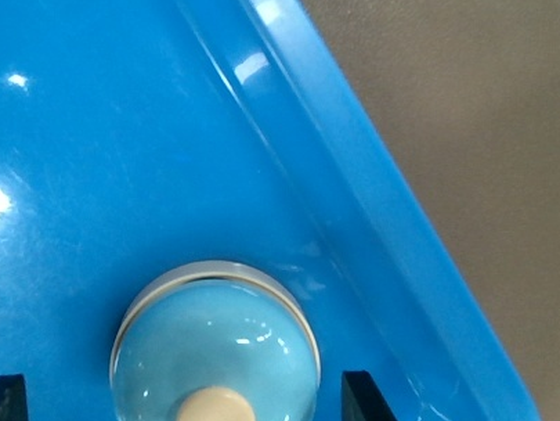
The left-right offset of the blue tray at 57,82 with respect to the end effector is 3.9 cm left.
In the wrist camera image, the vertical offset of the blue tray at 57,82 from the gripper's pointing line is 9.1 cm up.
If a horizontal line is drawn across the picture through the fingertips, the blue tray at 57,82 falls above it.
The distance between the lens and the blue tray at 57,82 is 16.4 cm.
